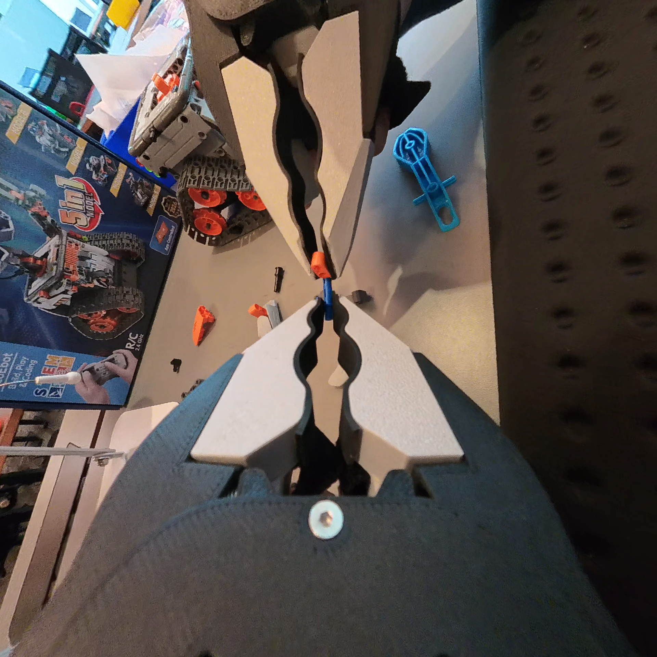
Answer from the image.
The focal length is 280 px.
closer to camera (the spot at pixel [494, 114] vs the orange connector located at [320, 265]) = the orange connector located at [320, 265]
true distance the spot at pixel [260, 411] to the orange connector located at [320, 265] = 88 mm
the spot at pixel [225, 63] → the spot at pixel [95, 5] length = 5998 mm
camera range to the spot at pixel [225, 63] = 124 mm
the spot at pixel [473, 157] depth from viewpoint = 188 mm
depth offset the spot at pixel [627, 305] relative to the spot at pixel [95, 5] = -3401 mm
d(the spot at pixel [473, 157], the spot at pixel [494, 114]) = 24 mm
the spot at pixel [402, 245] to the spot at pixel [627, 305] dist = 123 mm
